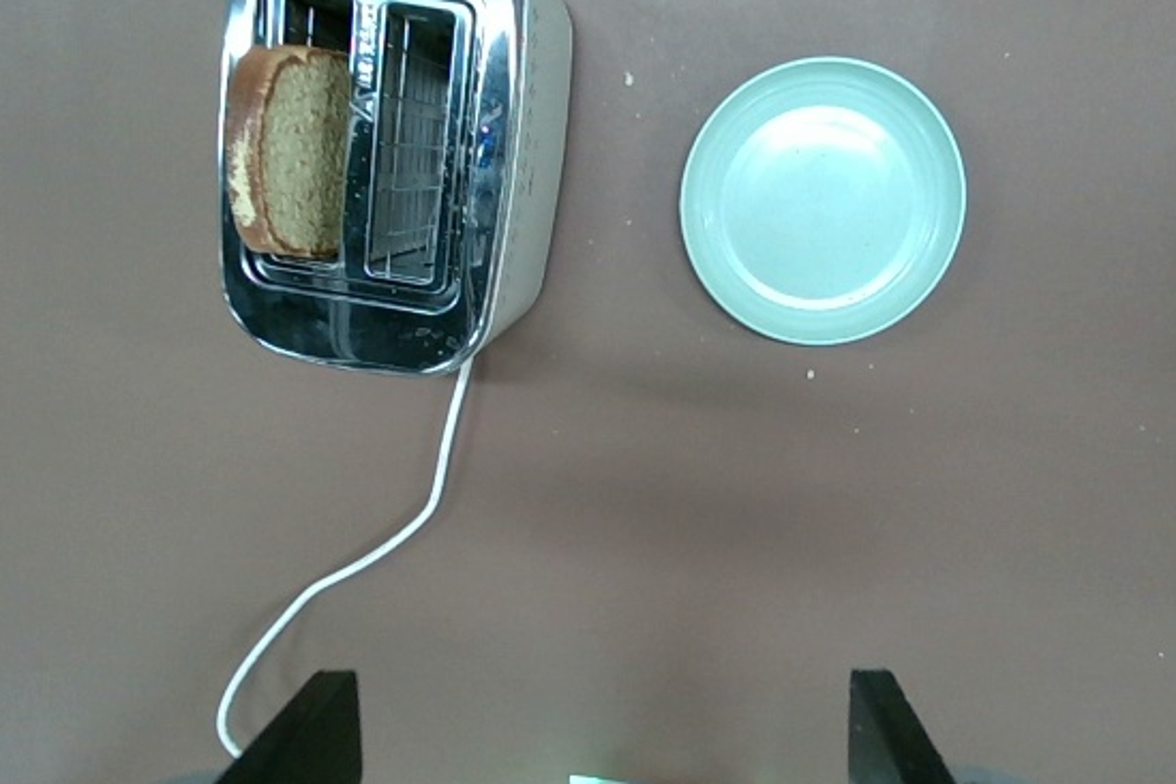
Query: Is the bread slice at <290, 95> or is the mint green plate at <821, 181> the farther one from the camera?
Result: The mint green plate.
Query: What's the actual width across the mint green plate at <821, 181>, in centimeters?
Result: 20 cm.
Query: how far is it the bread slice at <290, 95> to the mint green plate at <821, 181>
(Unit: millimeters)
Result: 352 mm.
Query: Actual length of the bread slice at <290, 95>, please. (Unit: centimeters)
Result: 10 cm.
